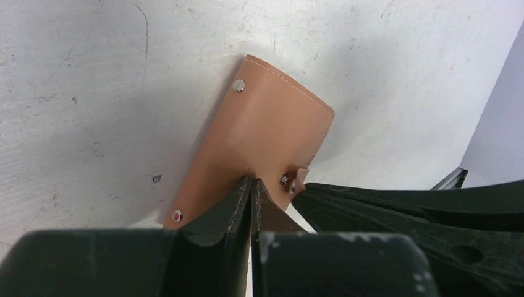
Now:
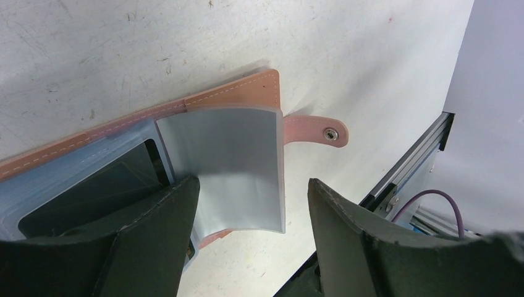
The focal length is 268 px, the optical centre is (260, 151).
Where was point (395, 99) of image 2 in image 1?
[437, 134]
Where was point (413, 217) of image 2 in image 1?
hidden
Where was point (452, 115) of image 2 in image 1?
[466, 171]
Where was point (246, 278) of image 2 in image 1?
hidden
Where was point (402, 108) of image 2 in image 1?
[439, 145]
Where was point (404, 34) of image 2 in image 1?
[455, 83]
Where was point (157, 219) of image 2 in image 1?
on the gripper
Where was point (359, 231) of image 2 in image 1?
on the gripper
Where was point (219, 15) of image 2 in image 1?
[382, 24]
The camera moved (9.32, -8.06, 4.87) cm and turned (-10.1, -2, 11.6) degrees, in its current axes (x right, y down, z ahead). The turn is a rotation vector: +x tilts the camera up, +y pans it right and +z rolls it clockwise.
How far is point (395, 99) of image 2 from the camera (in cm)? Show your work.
Match in image 1: (437, 134)
Lens distortion: small
Corrected for the turn = (437, 134) rotated by (10.1, 2, -11.6) degrees = (446, 46)
Parallax in y = 46 − 99 = -53 px
Pixels from centre = 46 − 151 = -105 px
Depth = (focal length × move down − pixels from centre × move ahead) ÷ parallax = (268 × (-8.06) − (-105) × 4.87) ÷ (-53) = (-2160.08 − (-511.35)) ÷ (-53) = -1648.73 ÷ (-53) = 31.1 cm
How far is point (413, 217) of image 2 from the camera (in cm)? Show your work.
Match in image 1: hidden, so can't triangulate
Depth by eye ≈ 67.1 cm
